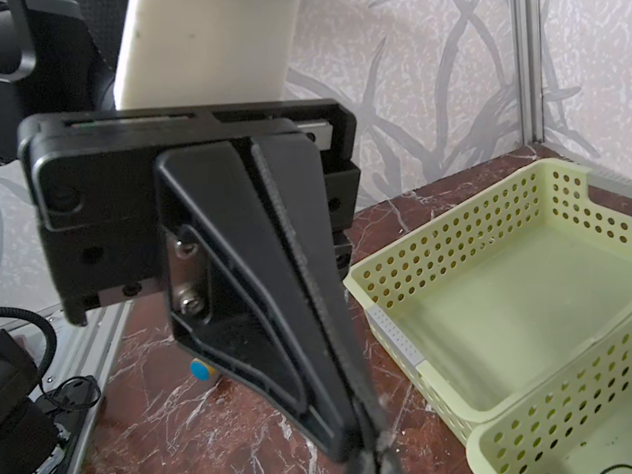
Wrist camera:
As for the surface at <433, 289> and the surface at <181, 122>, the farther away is the surface at <433, 289>.
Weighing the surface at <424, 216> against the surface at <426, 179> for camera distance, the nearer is the surface at <424, 216>.
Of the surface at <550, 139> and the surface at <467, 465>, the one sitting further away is the surface at <550, 139>.
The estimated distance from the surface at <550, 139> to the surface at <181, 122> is 750 millimetres.
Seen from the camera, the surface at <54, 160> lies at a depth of 107 millimetres.
